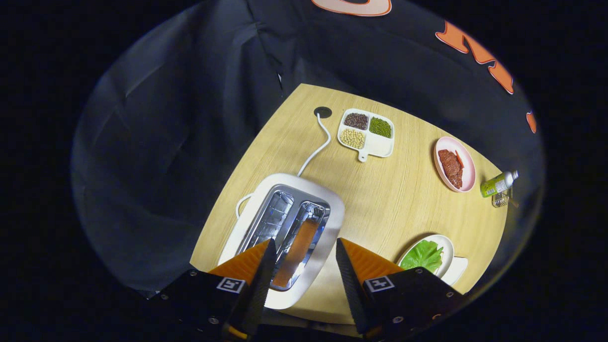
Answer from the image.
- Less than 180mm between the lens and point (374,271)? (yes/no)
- yes
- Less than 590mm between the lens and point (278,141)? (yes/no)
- yes
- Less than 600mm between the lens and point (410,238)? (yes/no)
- yes
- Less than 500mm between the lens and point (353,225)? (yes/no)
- yes
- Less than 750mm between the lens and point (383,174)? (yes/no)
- yes
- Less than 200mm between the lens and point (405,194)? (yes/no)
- no
